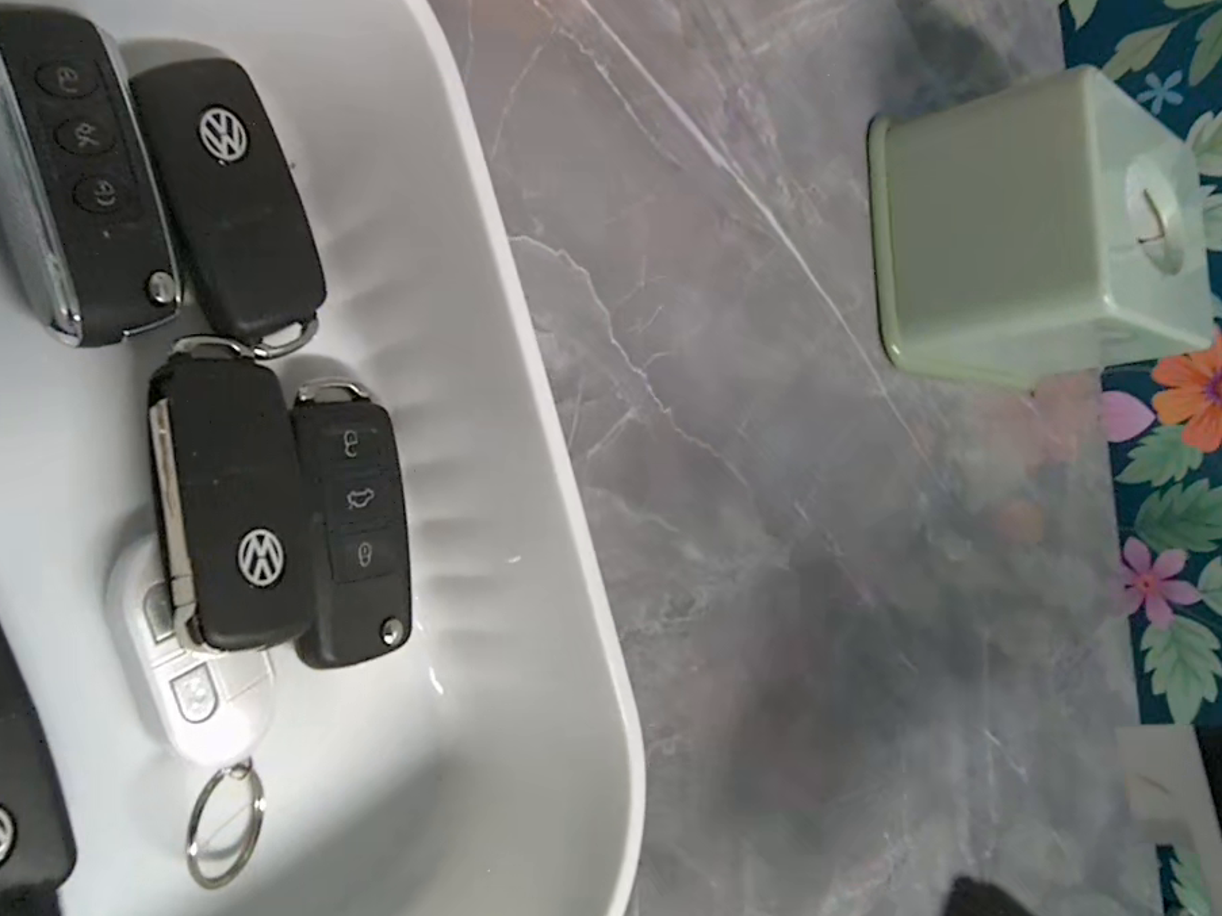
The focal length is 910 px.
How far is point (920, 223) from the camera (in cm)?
46.1
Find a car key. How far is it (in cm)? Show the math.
Location: (223, 169)
Endpoints: (174, 218), (291, 178)
Size in pixels = sqrt((291 - 174)**2 + (218 - 178)**2) = 124 px
True size ~ 3.1 cm
Depth = focal length * true size / size in pixels = 910 * 3.1 / 124 = 22.8 cm
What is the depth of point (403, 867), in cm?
25.3
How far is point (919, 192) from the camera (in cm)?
46.2
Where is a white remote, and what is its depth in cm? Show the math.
Location: (205, 689)
Endpoints: (108, 585), (259, 740)
Size in pixels = sqrt((259 - 108)**2 + (740 - 585)**2) = 216 px
True size ~ 4.9 cm
Depth = focal length * true size / size in pixels = 910 * 4.9 / 216 = 20.6 cm
